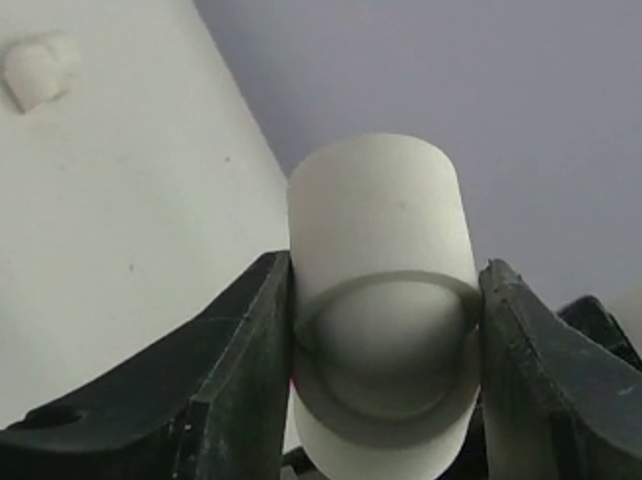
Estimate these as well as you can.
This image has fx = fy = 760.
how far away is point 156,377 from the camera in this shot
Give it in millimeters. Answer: 90 millimeters.
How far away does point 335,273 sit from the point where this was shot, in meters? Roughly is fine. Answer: 0.12 meters.
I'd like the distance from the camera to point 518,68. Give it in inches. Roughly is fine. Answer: 30 inches.
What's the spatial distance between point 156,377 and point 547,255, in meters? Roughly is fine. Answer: 0.75 meters.
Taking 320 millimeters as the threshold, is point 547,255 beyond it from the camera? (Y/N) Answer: Y.
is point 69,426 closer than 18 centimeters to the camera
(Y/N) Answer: Y.
